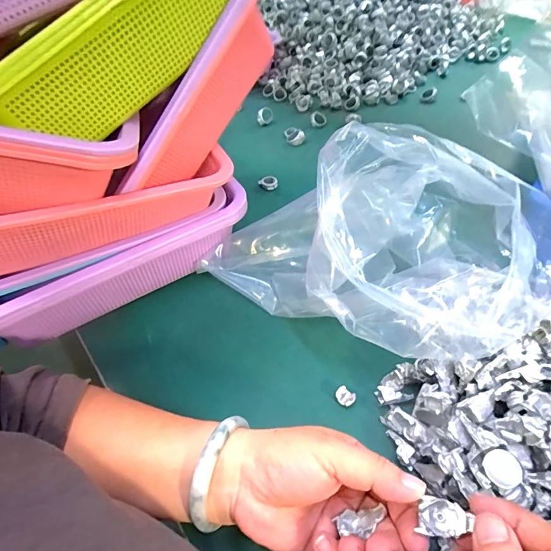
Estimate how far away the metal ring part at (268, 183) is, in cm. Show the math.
Opposite edges: (258, 183), (278, 183)
Physical size ≈ 3.1 cm
Apparent size = 278 - 258 = 20 px
Focal length ≈ 390 px
Distance = focal length × physical size / apparent size = 390 × 3.1 / 20 = 60.5 cm
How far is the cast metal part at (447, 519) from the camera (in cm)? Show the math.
Opposite edges: (418, 517), (474, 517)
Physical size ≈ 3.0 cm
Apparent size = 474 - 418 = 56 px
Distance = focal length × physical size / apparent size = 390 × 3.0 / 56 = 20.9 cm
